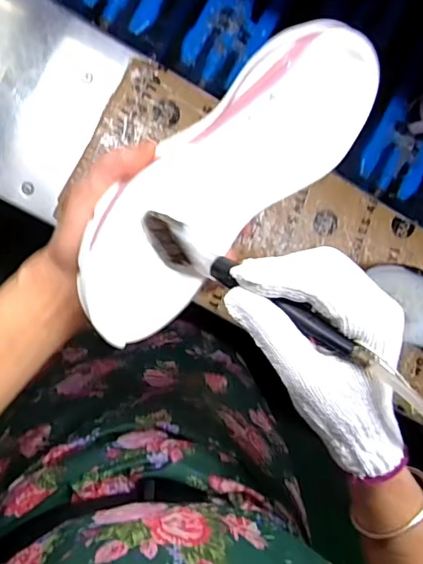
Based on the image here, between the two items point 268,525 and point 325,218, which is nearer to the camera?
point 268,525

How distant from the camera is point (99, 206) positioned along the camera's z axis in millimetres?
310

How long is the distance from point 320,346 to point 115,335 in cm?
13.3

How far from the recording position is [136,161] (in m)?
0.30

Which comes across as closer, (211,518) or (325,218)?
(211,518)

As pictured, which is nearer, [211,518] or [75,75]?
[211,518]

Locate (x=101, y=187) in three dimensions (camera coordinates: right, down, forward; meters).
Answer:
(-0.067, -0.057, 0.306)

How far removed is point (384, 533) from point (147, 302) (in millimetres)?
218

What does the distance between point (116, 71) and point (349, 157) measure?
32.3 cm

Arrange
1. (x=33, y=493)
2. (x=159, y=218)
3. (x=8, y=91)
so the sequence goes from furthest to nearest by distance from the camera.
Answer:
1. (x=8, y=91)
2. (x=33, y=493)
3. (x=159, y=218)

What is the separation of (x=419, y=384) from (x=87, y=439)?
44.6 cm

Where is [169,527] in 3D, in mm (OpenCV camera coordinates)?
(-23, 136, 273)

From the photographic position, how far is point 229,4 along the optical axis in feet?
2.13

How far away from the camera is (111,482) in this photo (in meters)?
0.39

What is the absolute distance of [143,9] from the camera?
2.099 ft

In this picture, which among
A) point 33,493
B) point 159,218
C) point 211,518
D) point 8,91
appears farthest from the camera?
point 8,91

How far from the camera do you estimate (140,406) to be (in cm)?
46.4

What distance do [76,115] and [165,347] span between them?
0.31 m

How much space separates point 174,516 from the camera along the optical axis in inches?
11.18

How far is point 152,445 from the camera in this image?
0.41 metres

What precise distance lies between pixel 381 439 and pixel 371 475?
0.077ft

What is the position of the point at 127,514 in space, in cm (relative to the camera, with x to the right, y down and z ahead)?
(-4.8, 13.5, 28.7)

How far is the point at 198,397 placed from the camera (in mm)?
508
